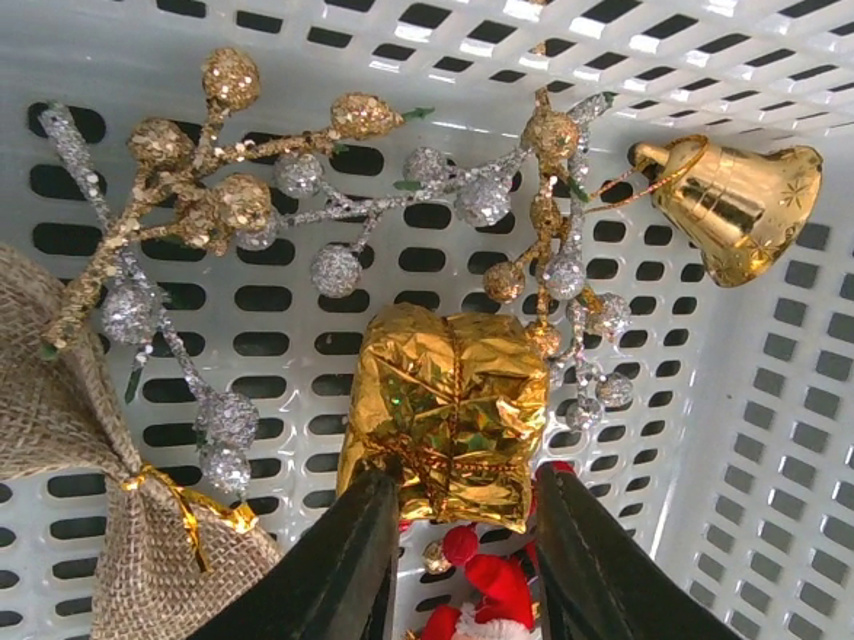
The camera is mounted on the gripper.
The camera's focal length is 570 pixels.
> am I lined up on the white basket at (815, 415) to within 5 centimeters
no
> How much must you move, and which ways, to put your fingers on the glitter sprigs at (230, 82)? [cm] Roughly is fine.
4 to the left, 6 up and 2 forward
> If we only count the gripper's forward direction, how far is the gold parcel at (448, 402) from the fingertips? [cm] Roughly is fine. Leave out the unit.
1
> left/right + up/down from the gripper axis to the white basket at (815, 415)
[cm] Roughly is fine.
9 to the right and 2 down
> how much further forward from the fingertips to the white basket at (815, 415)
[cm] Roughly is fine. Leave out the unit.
5
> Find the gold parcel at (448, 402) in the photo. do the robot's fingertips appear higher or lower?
lower
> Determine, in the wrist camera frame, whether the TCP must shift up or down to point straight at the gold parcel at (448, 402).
up
